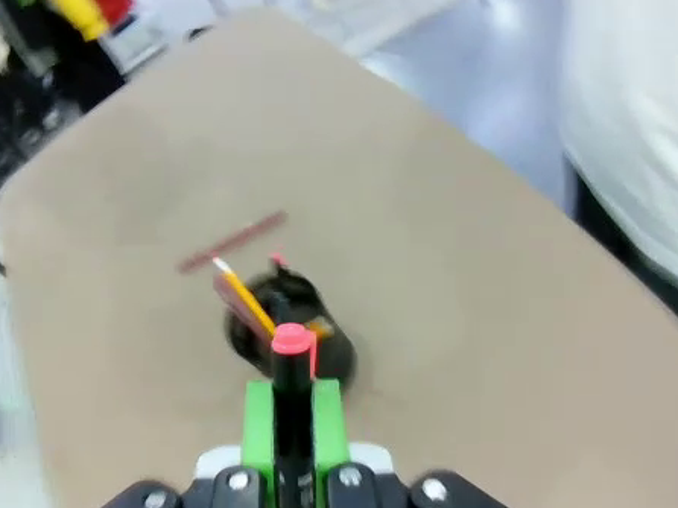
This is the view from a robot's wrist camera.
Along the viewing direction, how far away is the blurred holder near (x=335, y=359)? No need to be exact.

46 centimetres

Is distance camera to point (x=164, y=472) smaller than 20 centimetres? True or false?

false

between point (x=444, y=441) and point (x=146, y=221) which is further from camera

point (x=146, y=221)

